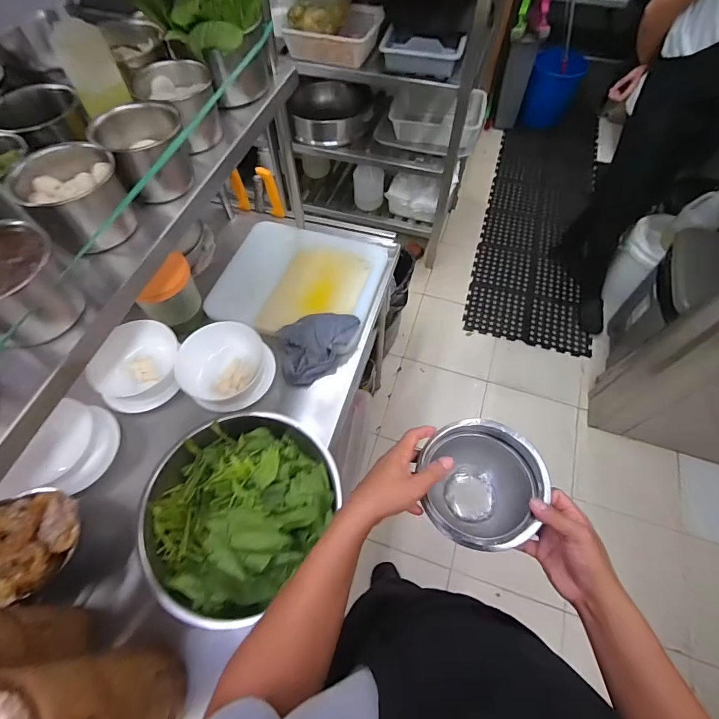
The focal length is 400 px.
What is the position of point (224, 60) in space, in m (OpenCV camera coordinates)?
(-0.232, -0.515, 0.676)

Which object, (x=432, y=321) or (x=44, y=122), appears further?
(x=432, y=321)

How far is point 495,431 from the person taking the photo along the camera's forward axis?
588 mm

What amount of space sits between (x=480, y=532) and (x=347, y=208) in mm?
2046

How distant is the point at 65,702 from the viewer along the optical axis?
39.0cm

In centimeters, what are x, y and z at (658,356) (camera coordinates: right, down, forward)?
(114.7, -1.1, 154.2)

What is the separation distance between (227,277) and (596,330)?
74.28 inches

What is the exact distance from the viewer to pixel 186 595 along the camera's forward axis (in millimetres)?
602

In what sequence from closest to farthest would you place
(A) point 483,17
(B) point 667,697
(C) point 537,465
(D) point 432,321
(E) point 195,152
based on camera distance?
(B) point 667,697 → (C) point 537,465 → (E) point 195,152 → (A) point 483,17 → (D) point 432,321

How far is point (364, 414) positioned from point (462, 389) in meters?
0.75

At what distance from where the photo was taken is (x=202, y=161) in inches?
26.78

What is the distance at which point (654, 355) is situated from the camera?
1555 millimetres

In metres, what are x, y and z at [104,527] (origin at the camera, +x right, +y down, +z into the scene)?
(-0.507, 0.335, 0.781)

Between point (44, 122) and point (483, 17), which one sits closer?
point (44, 122)

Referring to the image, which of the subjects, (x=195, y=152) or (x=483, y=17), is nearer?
(x=195, y=152)

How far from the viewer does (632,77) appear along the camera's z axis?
1505 mm

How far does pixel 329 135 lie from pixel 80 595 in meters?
1.98

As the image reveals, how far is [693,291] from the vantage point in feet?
4.81

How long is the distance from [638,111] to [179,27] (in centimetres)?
170.9

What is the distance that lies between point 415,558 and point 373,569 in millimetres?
170

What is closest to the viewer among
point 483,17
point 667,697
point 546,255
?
point 667,697

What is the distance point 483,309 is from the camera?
2.15 metres

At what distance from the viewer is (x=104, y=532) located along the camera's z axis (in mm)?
780
